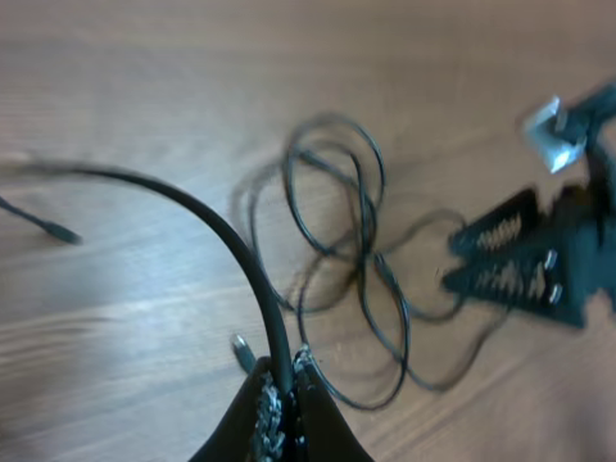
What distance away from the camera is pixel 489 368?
496mm

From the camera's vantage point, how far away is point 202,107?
36.8 cm

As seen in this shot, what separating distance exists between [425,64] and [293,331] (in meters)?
0.358

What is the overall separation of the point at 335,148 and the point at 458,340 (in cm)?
25.8

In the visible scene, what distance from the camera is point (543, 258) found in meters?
0.249

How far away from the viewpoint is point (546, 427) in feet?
1.740

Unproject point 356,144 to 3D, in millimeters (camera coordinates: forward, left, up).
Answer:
(445, -50, 92)

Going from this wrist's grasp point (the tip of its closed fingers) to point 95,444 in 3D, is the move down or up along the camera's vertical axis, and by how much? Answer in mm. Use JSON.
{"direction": "down", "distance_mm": 122}

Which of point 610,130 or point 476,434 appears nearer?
point 476,434

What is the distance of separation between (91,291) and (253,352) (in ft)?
0.462

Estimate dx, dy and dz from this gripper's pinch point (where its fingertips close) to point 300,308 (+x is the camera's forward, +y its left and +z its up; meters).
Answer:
(0.293, 0.002, -0.038)

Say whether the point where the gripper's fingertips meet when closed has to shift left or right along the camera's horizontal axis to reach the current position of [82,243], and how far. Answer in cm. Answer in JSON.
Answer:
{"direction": "left", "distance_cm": 16.6}

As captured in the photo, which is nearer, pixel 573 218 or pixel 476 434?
pixel 573 218

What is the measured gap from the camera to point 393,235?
0.453m

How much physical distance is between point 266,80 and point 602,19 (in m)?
0.686

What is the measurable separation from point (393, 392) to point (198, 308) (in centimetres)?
22.0

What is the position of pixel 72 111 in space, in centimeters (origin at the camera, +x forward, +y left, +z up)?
(31.6, 18.4, 9.4)

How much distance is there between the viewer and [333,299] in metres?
0.406

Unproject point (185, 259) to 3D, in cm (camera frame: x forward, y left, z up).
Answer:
(34.3, 10.2, -2.4)

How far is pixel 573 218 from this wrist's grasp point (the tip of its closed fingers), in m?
0.214

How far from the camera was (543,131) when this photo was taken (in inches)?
10.08

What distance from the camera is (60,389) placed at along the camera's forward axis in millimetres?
288

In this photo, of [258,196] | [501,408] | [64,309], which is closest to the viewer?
[64,309]

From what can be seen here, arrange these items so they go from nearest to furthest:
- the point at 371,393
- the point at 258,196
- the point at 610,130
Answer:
the point at 258,196 < the point at 371,393 < the point at 610,130

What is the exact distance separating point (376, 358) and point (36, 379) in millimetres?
296

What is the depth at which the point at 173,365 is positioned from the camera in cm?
32.7

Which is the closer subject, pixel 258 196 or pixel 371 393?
pixel 258 196
